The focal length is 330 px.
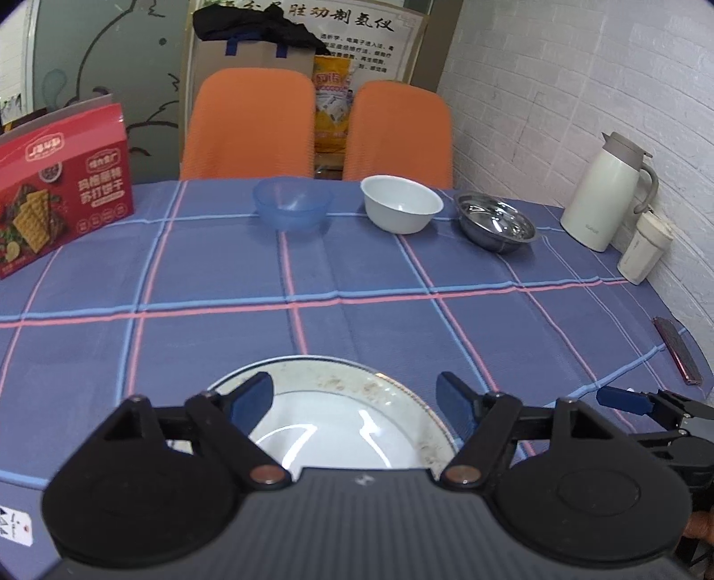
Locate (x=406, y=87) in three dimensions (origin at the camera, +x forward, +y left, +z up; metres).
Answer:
(0.877, -0.115, 0.646)

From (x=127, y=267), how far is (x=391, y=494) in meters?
0.355

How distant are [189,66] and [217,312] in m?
1.169

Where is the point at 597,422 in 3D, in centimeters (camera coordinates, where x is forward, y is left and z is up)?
(7.4, -6.6, -3.7)

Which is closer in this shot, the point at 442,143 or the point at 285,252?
the point at 285,252

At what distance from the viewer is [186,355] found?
23.4cm

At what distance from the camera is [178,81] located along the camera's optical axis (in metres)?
0.961

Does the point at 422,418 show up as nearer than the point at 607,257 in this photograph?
Yes

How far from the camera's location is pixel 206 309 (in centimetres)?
27.3

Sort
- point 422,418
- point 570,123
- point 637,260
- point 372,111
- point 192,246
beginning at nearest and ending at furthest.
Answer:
point 422,418 → point 192,246 → point 637,260 → point 570,123 → point 372,111

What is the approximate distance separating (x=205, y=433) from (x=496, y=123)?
3.904 ft

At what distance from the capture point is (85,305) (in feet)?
0.772

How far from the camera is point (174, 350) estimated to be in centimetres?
23.5

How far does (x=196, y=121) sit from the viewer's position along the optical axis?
0.708 metres

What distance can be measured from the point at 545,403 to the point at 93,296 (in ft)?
1.495

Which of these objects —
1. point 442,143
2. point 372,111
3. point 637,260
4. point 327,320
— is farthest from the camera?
point 442,143

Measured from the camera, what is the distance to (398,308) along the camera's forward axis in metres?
0.331

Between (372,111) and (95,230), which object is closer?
(95,230)

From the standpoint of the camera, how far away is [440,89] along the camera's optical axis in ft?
4.068

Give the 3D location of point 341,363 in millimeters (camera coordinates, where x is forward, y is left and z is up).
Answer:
(216, 18, -44)

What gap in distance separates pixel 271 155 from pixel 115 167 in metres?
0.560

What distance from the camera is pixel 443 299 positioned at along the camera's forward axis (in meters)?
0.359

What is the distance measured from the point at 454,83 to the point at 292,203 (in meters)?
1.142
